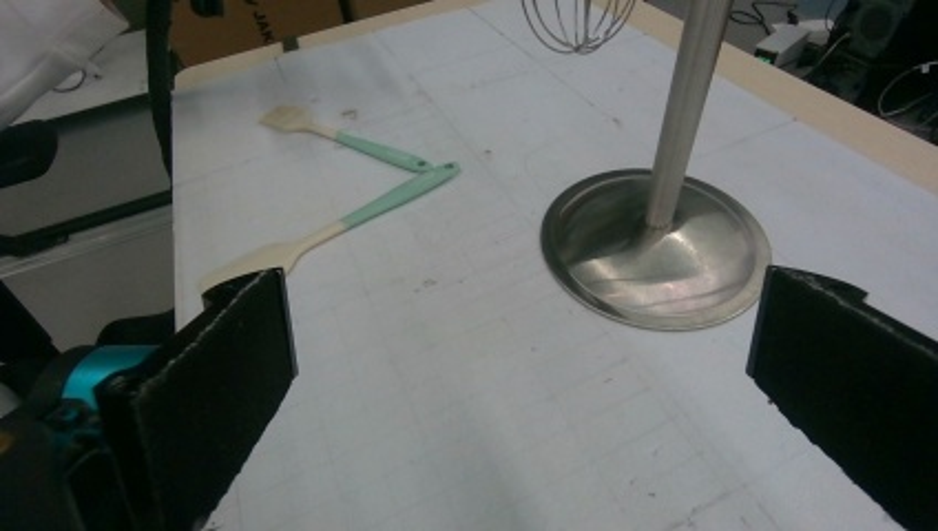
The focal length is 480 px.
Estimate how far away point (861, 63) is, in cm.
132.0
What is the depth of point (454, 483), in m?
0.232
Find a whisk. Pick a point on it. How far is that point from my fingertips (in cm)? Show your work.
Where the fingertips would meet: at (507, 292), depth ≈ 11.2 cm
Whisk: at (571, 27), depth ≈ 55.4 cm
Ahead = object depth - fingertip depth = 55.4 - 11.2 = 44.2 cm
Right of the fingertips ≈ 11.0 cm
Down from the fingertips ≈ -28.1 cm
Straight-line distance = √(ahead² + right² + down²) = √(44.2² + 11.0² + (-28.1)²) = 53.5 cm
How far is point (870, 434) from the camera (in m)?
0.067
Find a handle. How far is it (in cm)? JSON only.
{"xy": [381, 151], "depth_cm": 41.4}
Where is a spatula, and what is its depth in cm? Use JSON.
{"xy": [288, 118], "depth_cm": 46.5}
